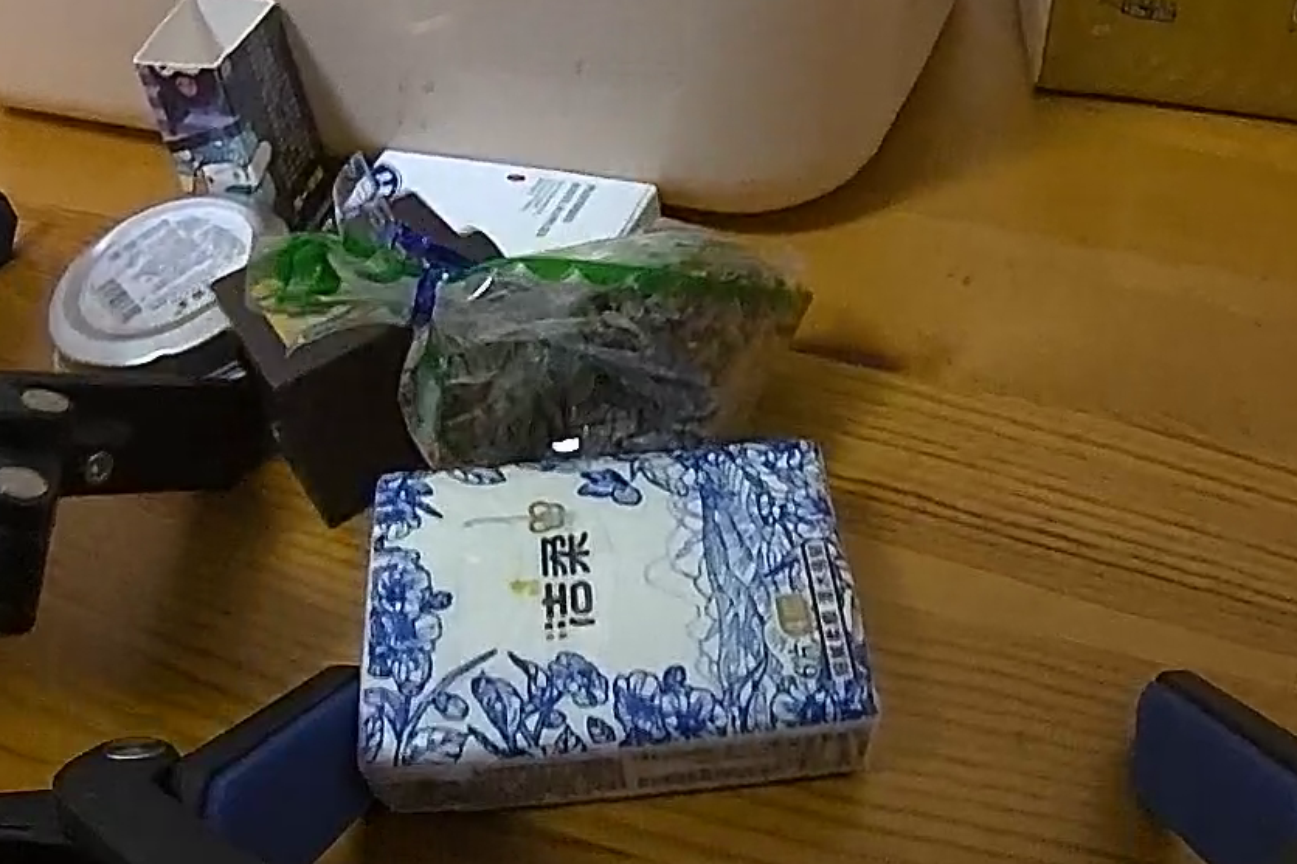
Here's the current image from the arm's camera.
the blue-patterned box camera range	5.4 inches
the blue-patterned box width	2.4 inches
